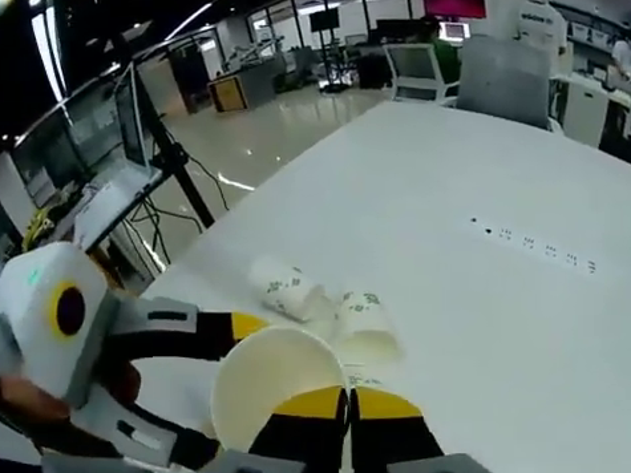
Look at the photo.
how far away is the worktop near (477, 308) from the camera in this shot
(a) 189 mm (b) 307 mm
(b)

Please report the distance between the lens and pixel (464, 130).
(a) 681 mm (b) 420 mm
(a)

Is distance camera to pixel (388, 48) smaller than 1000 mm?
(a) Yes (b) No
(b)

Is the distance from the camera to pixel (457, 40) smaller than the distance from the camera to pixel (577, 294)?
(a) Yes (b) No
(b)

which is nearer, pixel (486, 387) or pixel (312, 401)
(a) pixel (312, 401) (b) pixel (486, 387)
(a)

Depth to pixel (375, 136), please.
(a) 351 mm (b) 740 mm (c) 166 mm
(b)

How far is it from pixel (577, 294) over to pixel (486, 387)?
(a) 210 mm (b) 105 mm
(a)

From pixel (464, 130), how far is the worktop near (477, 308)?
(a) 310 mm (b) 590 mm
(b)

